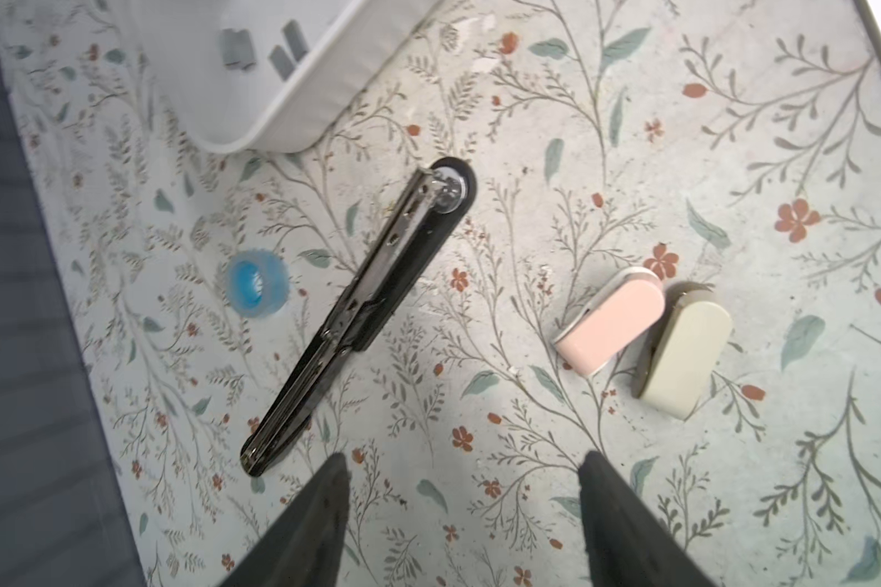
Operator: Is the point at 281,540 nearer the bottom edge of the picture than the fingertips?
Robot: Yes
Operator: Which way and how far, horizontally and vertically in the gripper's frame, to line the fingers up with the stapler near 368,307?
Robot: Left: 6.1 centimeters and down: 5.3 centimeters
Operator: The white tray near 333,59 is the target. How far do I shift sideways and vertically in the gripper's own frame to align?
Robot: Left: 7.3 centimeters and up: 8.8 centimeters
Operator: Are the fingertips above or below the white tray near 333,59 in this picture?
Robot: Below
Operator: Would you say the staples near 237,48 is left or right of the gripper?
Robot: Left
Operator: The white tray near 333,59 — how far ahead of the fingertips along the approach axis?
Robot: ~18.6 centimeters
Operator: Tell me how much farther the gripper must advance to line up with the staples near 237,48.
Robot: ~28.3 centimeters
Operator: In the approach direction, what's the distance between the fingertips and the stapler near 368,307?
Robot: ~15.3 centimeters
